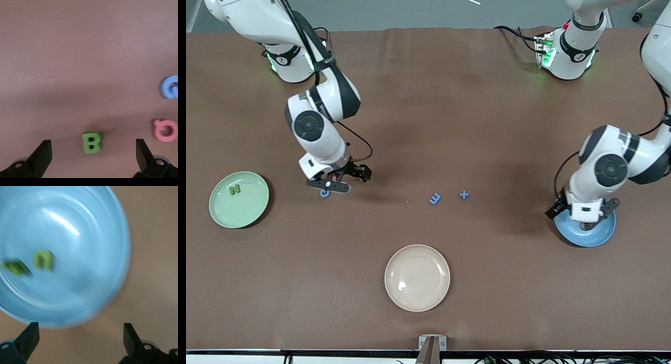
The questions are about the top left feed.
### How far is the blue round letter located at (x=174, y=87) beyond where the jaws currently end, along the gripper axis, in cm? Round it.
3 cm forward.

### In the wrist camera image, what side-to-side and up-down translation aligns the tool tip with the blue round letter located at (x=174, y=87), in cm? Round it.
Approximately 11 cm to the right and 6 cm up.

